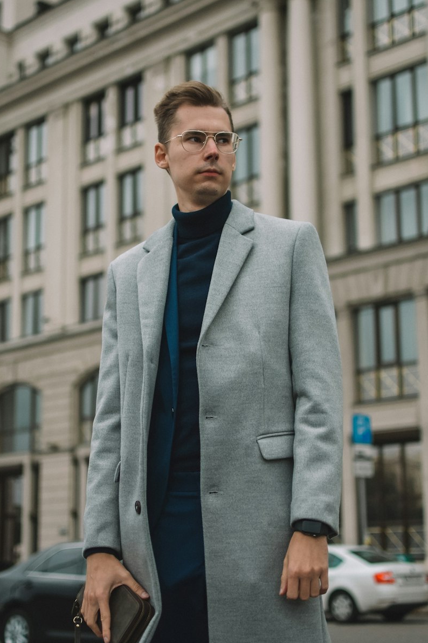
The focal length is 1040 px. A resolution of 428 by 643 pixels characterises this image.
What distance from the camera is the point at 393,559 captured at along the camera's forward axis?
18.4 metres

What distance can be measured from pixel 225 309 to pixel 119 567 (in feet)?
2.35

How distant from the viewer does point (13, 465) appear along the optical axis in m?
38.4

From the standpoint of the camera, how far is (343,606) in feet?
57.9

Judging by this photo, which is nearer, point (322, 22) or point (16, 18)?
point (322, 22)

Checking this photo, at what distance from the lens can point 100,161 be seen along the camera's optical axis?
3715cm

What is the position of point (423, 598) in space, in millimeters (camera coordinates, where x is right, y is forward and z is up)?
(3625, 17881, -4775)

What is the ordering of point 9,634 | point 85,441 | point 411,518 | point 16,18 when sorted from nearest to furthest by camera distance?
point 9,634
point 411,518
point 85,441
point 16,18

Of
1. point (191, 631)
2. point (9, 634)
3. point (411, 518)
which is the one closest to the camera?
point (191, 631)

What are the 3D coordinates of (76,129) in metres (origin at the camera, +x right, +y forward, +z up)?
(-5.07, 38.21, 7.06)

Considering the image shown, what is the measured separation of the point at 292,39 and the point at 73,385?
1398 cm

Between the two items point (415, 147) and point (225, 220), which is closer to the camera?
point (225, 220)

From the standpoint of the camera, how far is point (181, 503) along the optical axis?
8.53 ft

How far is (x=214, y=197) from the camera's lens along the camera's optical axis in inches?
114

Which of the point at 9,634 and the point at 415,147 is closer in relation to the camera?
the point at 9,634

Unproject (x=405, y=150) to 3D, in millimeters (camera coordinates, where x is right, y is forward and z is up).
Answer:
(5134, 27788, 4563)

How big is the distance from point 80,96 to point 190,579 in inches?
1459

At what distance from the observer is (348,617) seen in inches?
693

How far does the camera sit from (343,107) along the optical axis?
30.0m

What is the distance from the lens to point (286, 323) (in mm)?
2689

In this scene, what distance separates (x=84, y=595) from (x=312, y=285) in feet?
3.32

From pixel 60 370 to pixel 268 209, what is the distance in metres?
11.0

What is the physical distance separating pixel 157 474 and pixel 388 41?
27.6 meters
